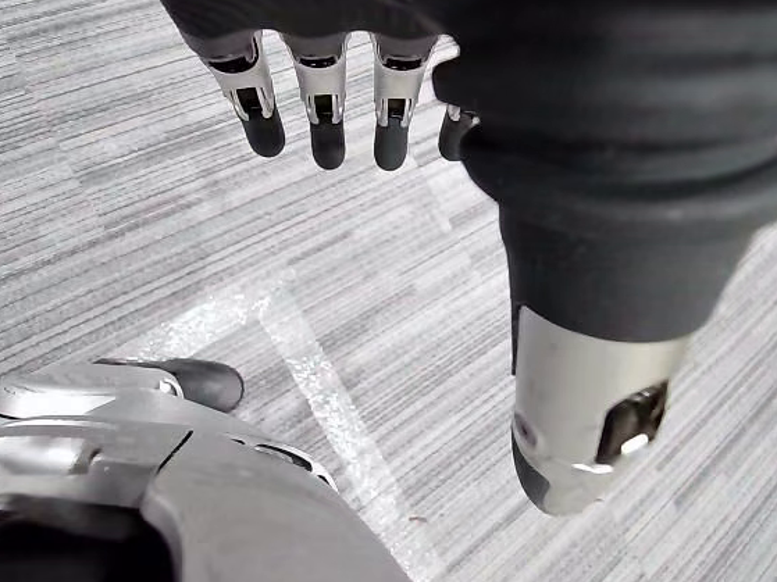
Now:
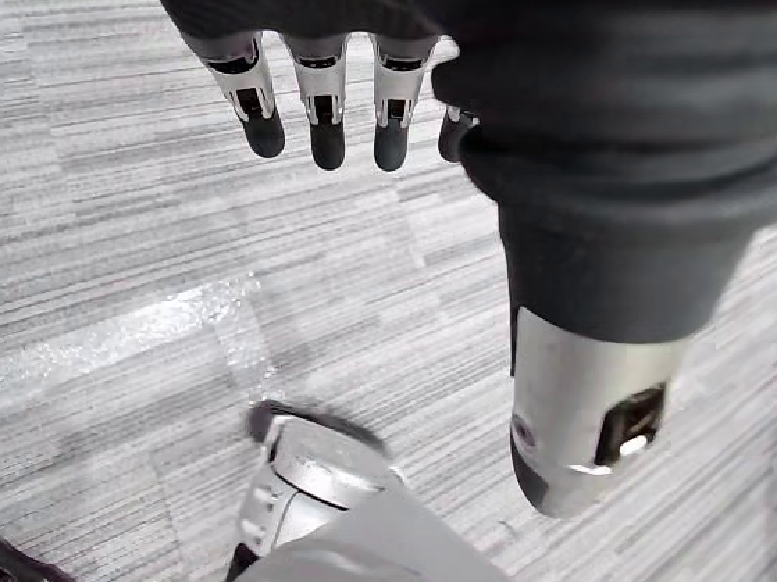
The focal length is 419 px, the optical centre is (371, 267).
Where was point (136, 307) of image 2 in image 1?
[181, 311]
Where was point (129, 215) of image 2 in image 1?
[156, 221]
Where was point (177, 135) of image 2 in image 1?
[187, 131]
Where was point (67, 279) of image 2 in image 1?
[109, 294]
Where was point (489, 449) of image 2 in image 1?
hidden
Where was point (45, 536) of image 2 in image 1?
hidden
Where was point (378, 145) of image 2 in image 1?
on the gripper
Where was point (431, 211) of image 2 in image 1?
[450, 173]
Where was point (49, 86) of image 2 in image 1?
[48, 98]
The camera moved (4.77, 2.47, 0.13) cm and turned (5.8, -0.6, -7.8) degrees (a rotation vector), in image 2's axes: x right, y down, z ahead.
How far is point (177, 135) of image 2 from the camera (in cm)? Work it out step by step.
In image 1: (187, 131)
Lens distortion: small
With the camera's turn undone = (187, 131) rotated by (-5.8, 0.6, 7.8) degrees = (214, 155)
Parallax in x = 214 - 177 = 37 px
Pixels from centre = 214 - 371 = -157 px
Depth = (focal length * move right - pixels from centre * move ahead) / parallax = (419 * 4.77 - (-157) * 0.13) / 37 = (1998.63 - (-20.41)) / 37 = 2019.04 / 37 = 54.6 cm
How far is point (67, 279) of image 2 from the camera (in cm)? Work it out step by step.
In image 1: (109, 294)
Lens distortion: small
With the camera's turn undone = (109, 294) rotated by (-5.8, 0.6, 7.8) degrees = (109, 301)
Parallax in x = 109 - 67 = 42 px
Pixels from centre = 109 - 371 = -262 px
Depth = (focal length * move right - pixels from centre * move ahead) / parallax = (419 * 4.77 - (-262) * 0.13) / 42 = (1998.63 - (-34.06)) / 42 = 2032.69 / 42 = 48.4 cm
